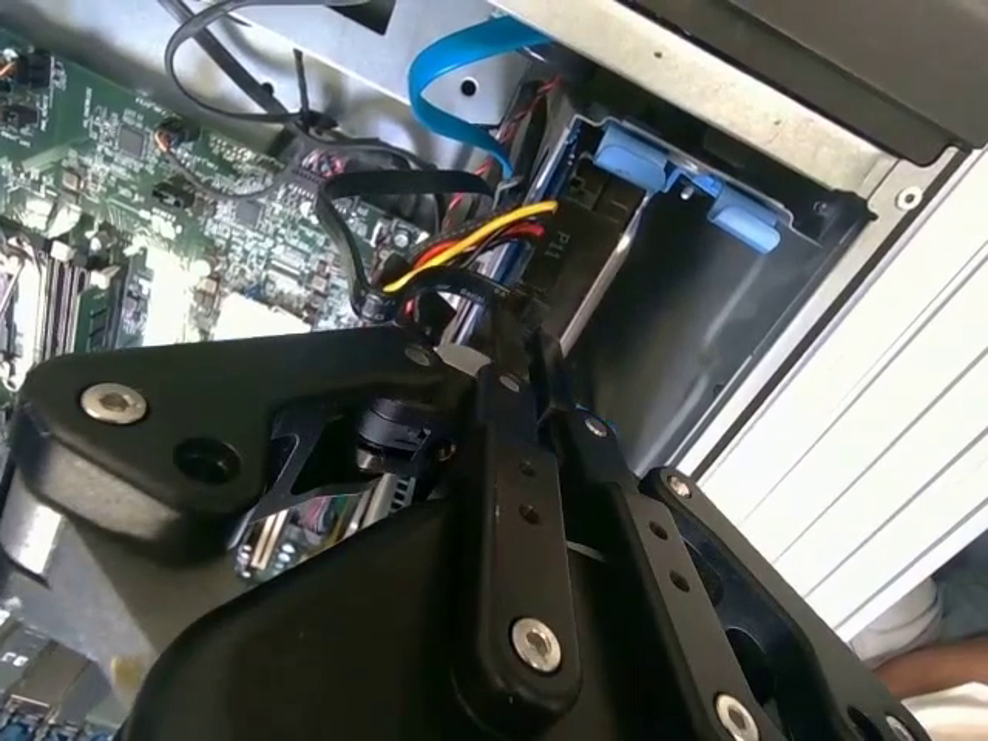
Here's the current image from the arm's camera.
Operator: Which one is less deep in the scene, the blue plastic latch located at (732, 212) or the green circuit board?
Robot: The blue plastic latch
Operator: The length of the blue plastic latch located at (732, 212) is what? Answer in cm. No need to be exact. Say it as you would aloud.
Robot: Two centimetres
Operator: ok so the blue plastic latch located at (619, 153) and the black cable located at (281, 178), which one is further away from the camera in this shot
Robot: The black cable
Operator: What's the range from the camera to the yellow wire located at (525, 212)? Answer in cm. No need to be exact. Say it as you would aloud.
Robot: Fifteen centimetres
